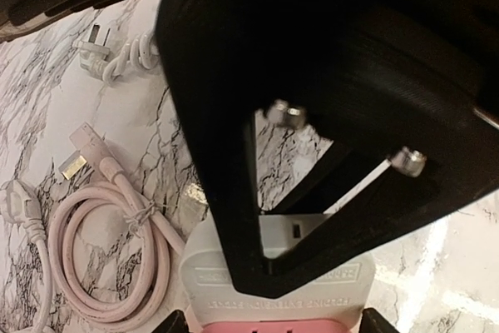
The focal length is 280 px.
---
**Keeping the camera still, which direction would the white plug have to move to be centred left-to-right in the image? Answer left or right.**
left

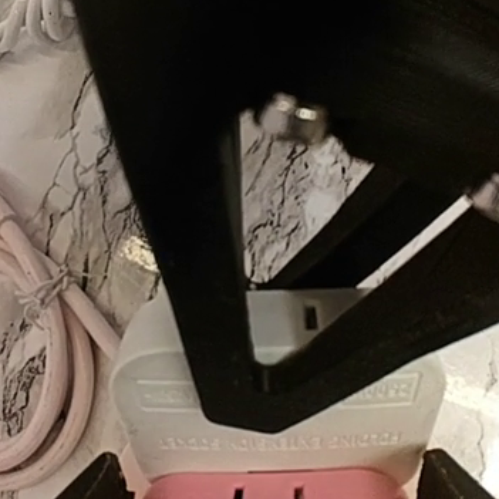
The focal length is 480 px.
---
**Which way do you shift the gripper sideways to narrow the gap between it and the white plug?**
right

